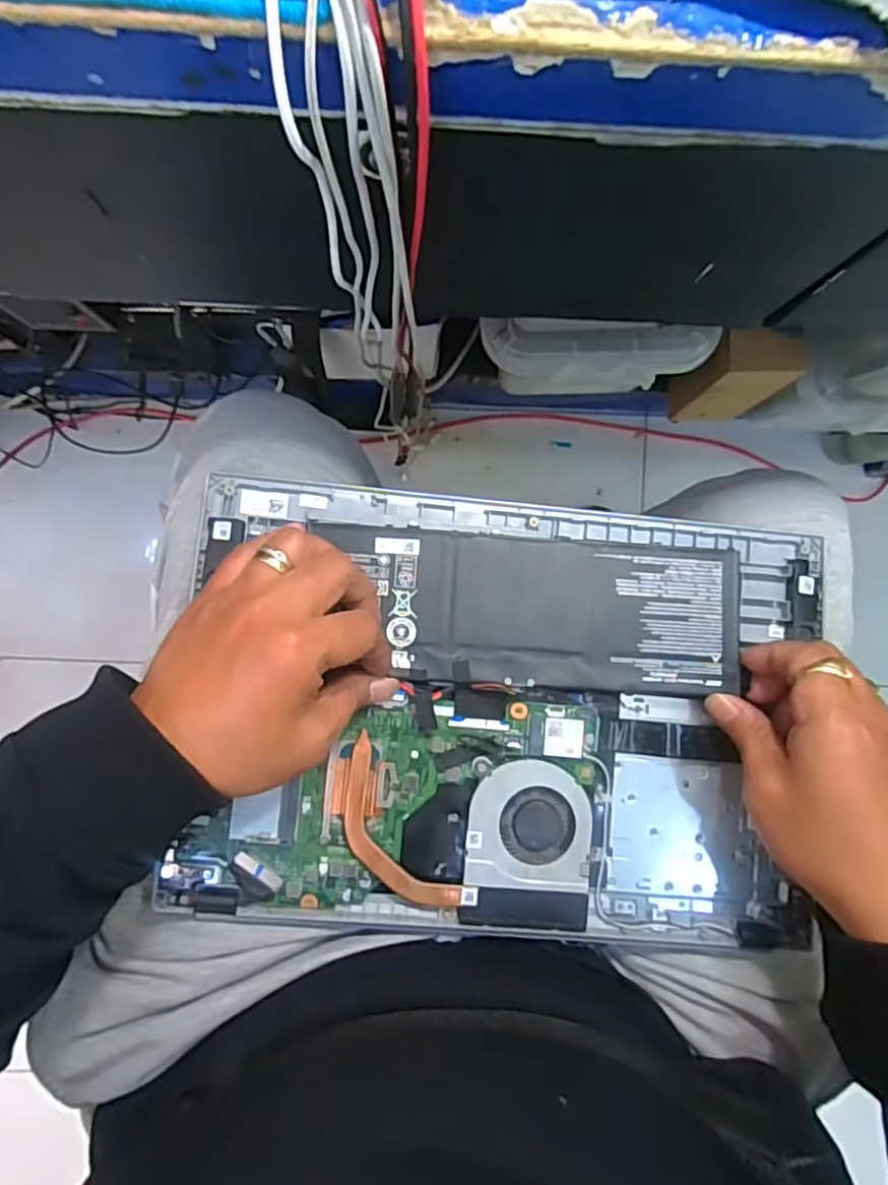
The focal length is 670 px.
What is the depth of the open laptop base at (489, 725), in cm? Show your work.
Endpoints: (151, 902), (811, 902)
Physical span ≈ 37.4 cm
Apparent span = 811 - 151 = 660 px
Distance from the camera = focal length × physical span / apparent span = 670 × 37.4 / 660 = 38.0 cm
